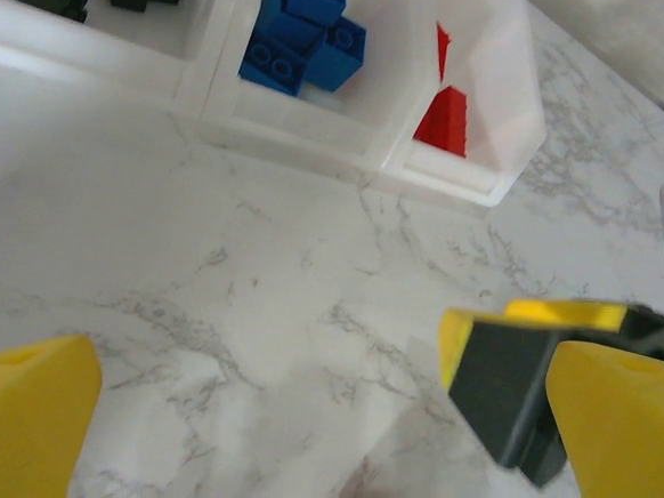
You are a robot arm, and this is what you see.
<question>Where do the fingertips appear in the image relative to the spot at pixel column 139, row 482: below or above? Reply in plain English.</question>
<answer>The fingertips appear above the spot at pixel column 139, row 482 in the image.</answer>
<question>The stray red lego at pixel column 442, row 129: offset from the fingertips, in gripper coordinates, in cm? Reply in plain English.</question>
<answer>The TCP reaches the stray red lego at pixel column 442, row 129 after a tool-frame translation of 9.0 centimeters right, 3.6 centimeters down and 27.0 centimeters forward.</answer>
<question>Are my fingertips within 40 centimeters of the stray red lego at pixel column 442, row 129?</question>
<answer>yes</answer>
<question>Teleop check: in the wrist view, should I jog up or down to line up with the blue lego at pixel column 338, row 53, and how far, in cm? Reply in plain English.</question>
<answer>According to the wrist camera, the blue lego at pixel column 338, row 53 sits relative to the claw's center line at 2.5 centimeters up.</answer>
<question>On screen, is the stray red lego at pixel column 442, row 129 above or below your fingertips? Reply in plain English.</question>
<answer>The stray red lego at pixel column 442, row 129 appears above the fingertips in the photo.</answer>
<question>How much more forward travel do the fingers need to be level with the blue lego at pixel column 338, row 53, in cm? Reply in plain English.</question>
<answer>The forward offset of the blue lego at pixel column 338, row 53 from the gripper's fingertips along the gripper's axis is 23.8 centimeters.</answer>
